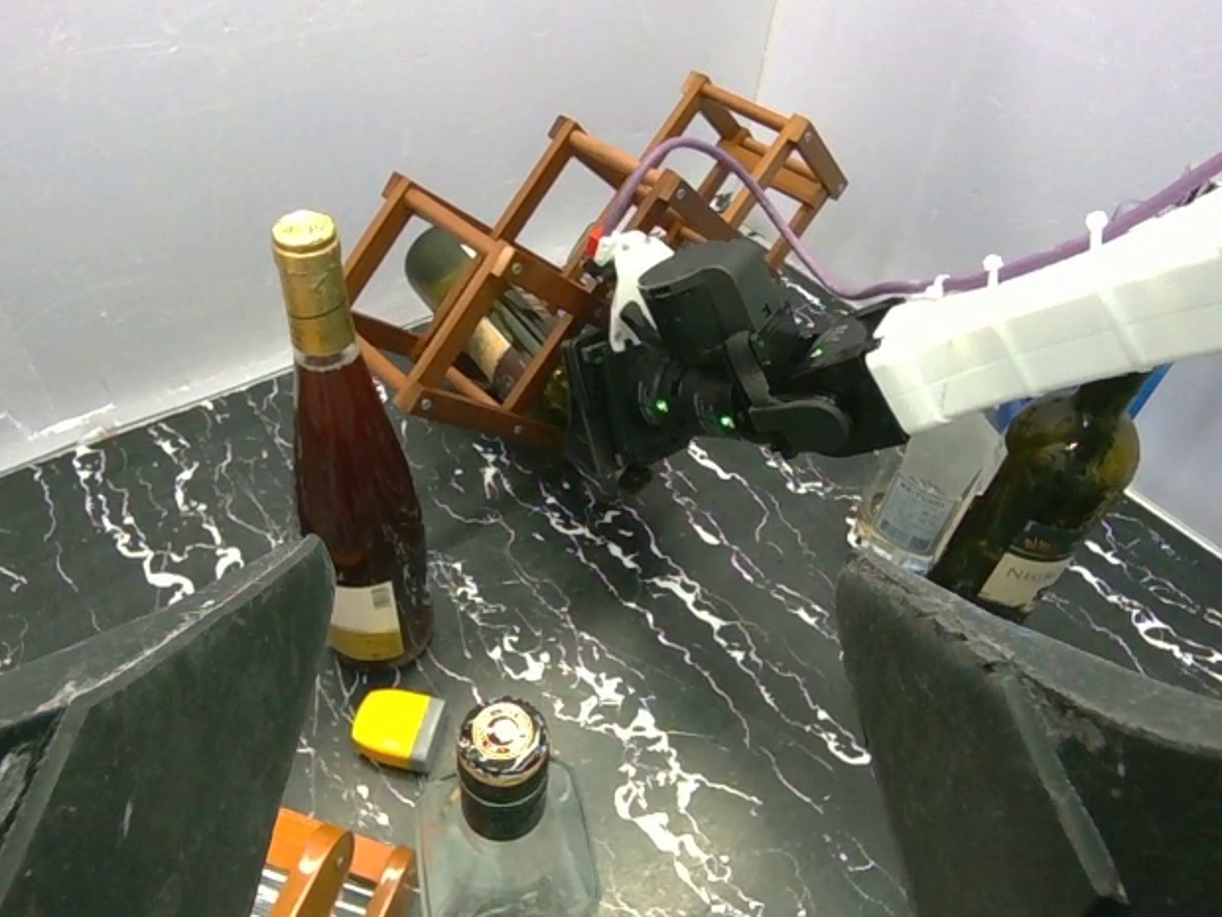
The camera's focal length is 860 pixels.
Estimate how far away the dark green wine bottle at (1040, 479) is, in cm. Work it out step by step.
Physical span ≈ 6.6 cm
Endpoints: (1003, 459), (1103, 514)
Apparent span = √((1103 - 1003)² + (514 - 459)²) = 114 px
Depth = focal length × physical span / apparent span = 860 × 6.6 / 114 = 49.8 cm
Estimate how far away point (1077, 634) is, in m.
0.640
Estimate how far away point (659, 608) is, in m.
0.632
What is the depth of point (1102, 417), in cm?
48.0
